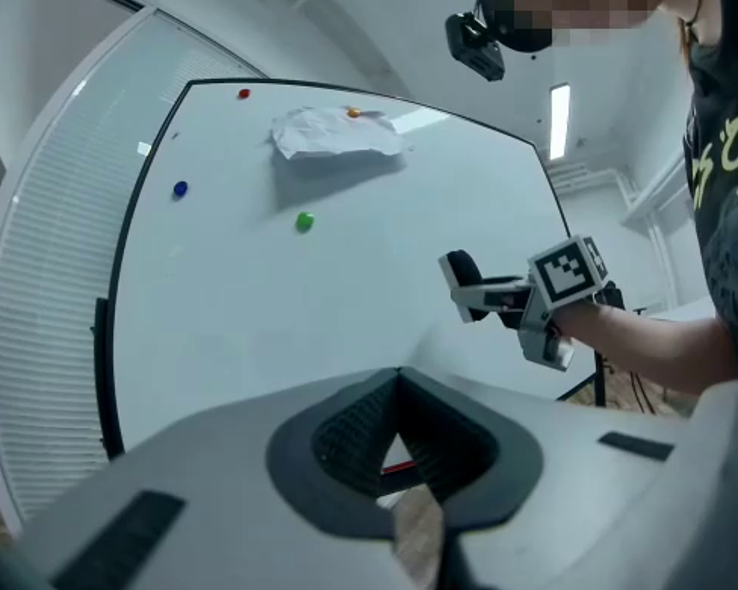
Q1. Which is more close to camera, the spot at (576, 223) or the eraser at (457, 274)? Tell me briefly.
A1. The eraser at (457, 274), by the look of it.

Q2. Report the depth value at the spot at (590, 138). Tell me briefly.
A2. Roughly 166.2 centimeters.

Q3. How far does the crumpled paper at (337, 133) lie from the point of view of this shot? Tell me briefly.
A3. Roughly 42.6 centimeters from the viewpoint.

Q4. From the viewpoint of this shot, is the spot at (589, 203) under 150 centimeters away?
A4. no

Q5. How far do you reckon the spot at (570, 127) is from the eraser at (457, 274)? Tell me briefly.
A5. Just about 317.7 centimeters.

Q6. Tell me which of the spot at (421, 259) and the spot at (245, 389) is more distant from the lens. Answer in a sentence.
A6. The spot at (421, 259) is the farther one.

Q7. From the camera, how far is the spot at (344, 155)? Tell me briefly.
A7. About 43.4 centimeters.

